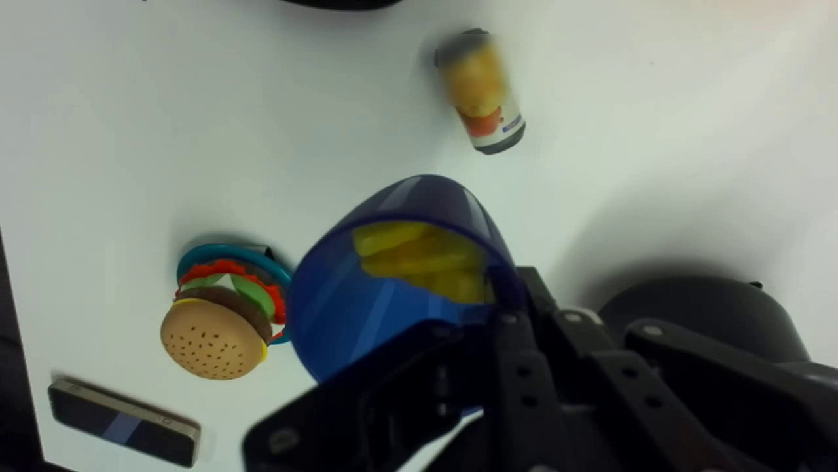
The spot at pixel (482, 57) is 24 mm above the table.
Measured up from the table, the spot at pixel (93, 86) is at 0 mm.
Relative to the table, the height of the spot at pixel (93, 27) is 0 mm.
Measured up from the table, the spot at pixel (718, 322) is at 49 mm.
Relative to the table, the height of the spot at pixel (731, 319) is 46 mm.
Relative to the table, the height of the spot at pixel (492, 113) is 26 mm.
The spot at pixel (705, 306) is 36 mm above the table.
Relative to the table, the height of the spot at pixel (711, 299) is 31 mm.
